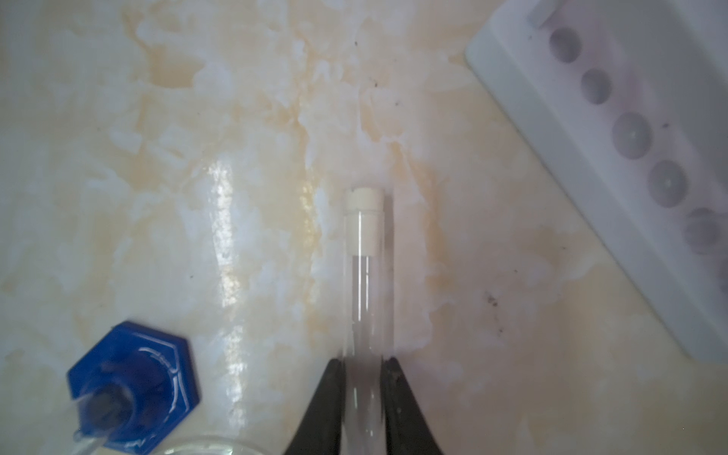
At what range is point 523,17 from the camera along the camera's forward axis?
0.291 ft

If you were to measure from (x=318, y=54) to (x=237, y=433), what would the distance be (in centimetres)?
13.9

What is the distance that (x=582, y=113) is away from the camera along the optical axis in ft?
0.296

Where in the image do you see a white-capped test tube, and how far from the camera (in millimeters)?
(362, 291), 98 millimeters

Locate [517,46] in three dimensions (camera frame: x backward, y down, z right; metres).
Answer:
(-0.090, -0.060, 0.055)

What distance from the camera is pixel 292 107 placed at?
99mm

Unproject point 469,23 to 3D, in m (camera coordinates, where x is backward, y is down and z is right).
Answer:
(-0.104, -0.078, 0.044)

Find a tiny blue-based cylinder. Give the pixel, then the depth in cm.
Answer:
[134, 386], 8.5 cm

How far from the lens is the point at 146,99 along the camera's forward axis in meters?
0.095

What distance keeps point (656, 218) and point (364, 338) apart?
0.368 feet

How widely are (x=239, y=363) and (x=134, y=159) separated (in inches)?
3.21

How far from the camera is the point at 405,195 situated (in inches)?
3.98

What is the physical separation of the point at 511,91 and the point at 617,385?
12.1 cm

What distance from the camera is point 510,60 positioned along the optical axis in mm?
93

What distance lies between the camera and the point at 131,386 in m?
0.085

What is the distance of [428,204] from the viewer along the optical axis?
4.00 inches

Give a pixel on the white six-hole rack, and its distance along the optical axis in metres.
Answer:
(614,130), 0.090 metres
